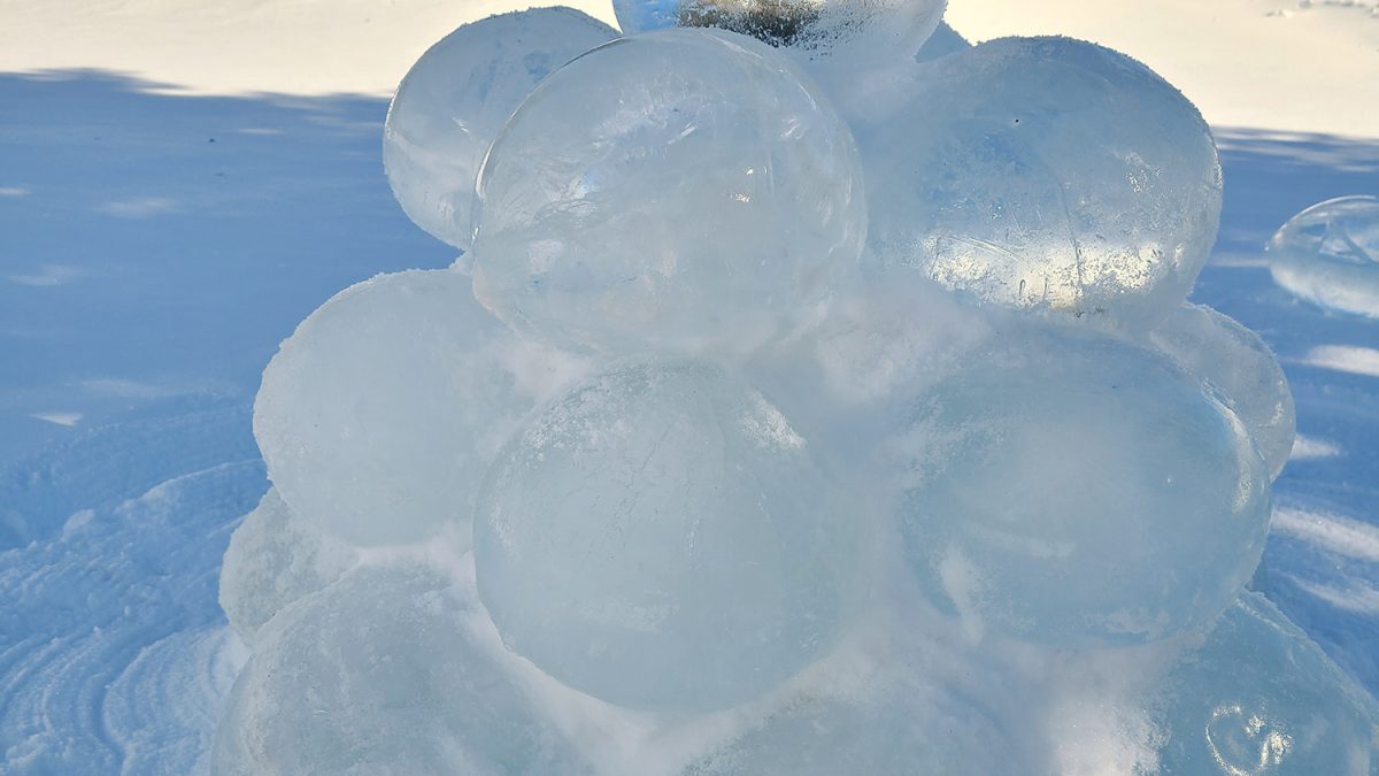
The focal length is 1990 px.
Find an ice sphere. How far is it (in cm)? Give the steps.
Pixel: (668, 198)
Edges: (475, 236), (857, 162)
Size in pixels = sqrt((857 - 475)**2 + (236 - 162)**2) = 389 px
Actual size ~ 19.5 cm
Depth = focal length * actual size / size in pixels = 1990 * 19.5 / 389 = 99.8 cm
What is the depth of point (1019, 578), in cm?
100.1
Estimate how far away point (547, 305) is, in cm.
100.4
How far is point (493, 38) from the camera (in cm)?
127.0
